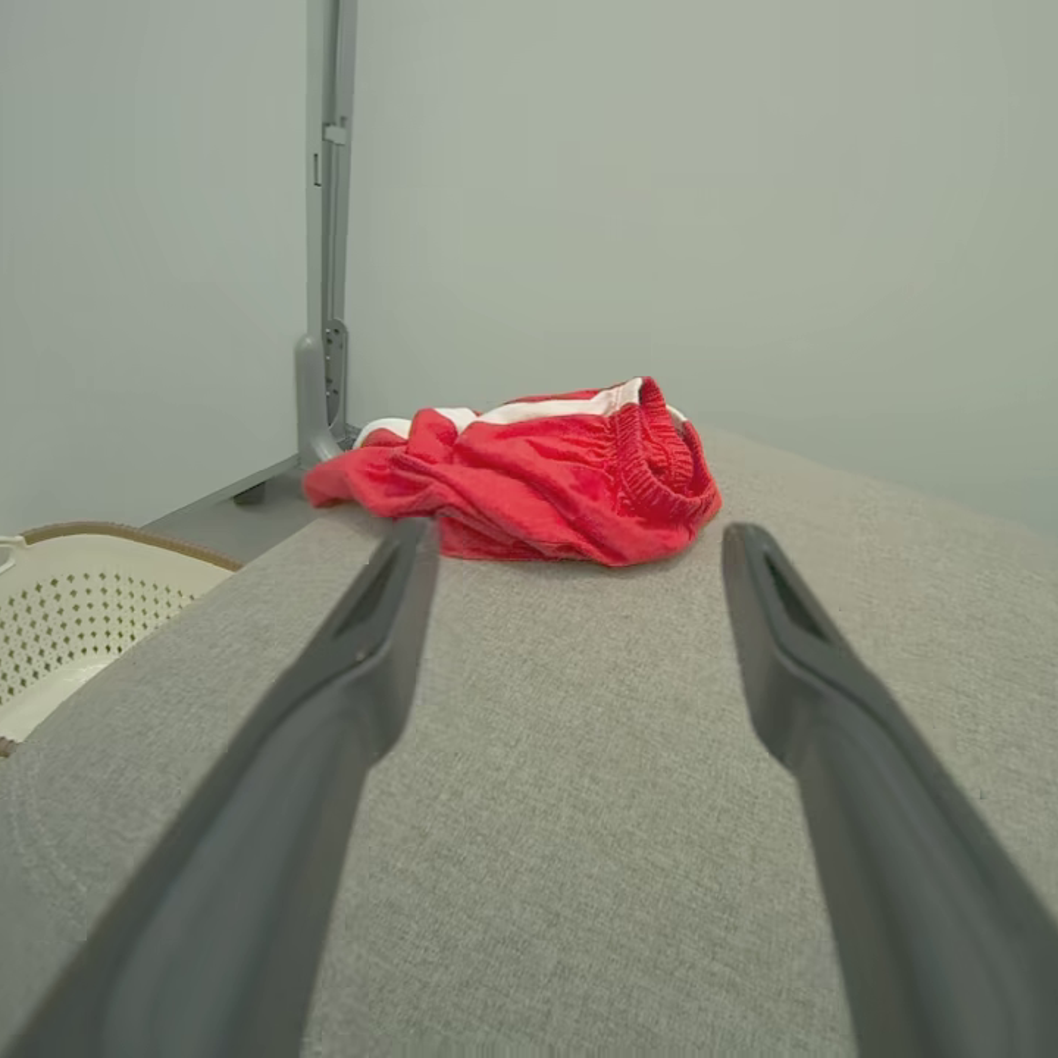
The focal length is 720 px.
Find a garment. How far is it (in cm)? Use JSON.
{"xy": [537, 473], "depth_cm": 36.1}
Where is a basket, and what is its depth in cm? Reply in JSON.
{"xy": [36, 647], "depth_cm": 66.0}
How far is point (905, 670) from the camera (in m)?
0.323
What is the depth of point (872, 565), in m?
0.402
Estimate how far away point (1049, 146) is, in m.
0.654
